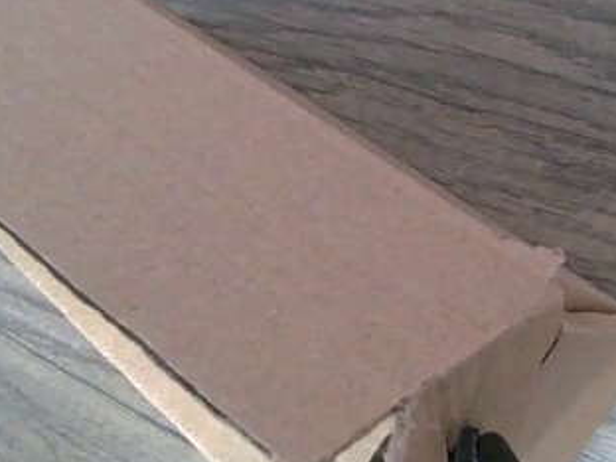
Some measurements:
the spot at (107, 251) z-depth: 0.10 meters
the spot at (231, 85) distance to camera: 0.13 meters
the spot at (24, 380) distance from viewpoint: 0.30 meters
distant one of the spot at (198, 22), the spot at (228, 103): the spot at (198, 22)
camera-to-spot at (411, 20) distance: 0.22 meters
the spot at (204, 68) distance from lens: 0.14 meters
